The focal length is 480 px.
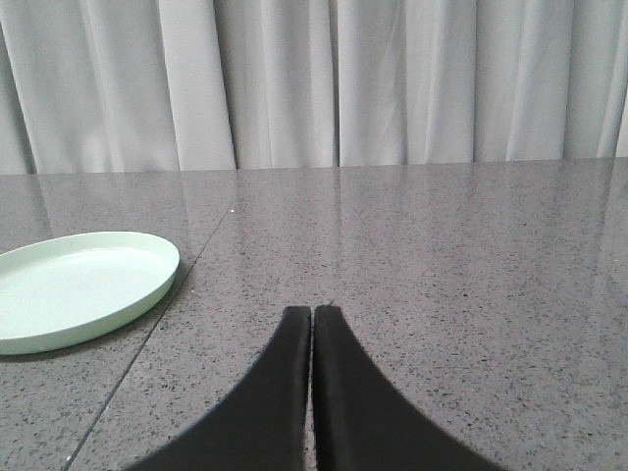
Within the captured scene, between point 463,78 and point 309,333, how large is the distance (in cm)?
77.9

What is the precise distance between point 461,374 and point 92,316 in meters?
0.27

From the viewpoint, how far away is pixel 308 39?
30.17 inches

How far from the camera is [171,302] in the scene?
1.280 feet

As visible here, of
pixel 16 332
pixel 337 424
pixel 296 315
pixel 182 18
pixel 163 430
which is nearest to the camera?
pixel 337 424

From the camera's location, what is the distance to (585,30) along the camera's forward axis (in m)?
0.76

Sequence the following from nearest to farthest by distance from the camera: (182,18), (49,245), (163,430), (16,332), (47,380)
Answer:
1. (163,430)
2. (47,380)
3. (16,332)
4. (49,245)
5. (182,18)

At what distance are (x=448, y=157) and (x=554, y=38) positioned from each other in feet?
0.79

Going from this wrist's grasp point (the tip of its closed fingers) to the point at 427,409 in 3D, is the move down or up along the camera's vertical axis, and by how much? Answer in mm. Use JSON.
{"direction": "down", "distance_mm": 77}

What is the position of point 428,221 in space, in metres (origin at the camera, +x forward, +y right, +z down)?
(0.550, 0.130, 0.002)

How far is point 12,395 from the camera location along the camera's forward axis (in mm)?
287

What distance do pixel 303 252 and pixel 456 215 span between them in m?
0.20

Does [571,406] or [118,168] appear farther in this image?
[118,168]

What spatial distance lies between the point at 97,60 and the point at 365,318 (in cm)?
61.8

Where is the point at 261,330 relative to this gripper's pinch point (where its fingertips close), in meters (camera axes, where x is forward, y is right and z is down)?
(0.228, -0.037, 0.050)

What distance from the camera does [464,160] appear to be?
0.82 metres

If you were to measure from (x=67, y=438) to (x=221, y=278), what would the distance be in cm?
18.5

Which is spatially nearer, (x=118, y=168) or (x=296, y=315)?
(x=296, y=315)

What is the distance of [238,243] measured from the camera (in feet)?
1.62

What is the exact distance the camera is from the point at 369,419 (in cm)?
7.1

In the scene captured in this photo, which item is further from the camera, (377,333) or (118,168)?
(118,168)

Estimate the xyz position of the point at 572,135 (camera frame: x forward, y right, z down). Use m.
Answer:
(0.827, 0.439, -0.142)

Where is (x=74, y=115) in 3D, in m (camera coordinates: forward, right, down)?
(0.775, -0.380, -0.166)

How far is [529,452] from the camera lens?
0.24 meters

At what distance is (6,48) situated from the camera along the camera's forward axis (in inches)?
29.73

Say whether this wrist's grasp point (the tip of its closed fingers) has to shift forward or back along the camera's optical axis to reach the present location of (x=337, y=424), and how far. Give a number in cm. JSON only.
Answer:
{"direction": "back", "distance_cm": 5.1}

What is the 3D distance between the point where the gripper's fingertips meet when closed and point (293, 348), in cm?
2.8
